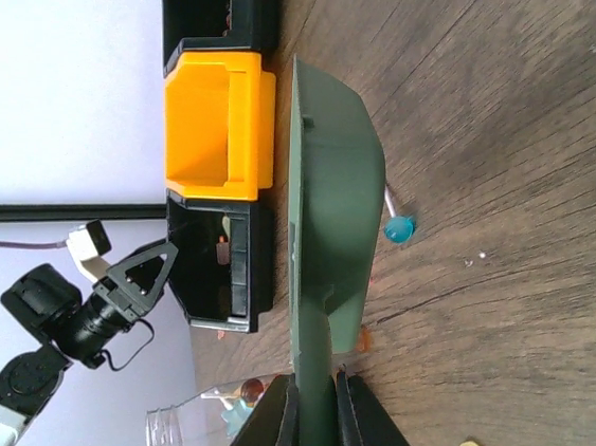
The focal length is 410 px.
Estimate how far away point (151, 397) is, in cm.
84.6
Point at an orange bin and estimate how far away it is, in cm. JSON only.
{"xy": [211, 109], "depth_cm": 45.6}
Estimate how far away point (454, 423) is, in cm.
19.5
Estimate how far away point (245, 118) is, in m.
0.341
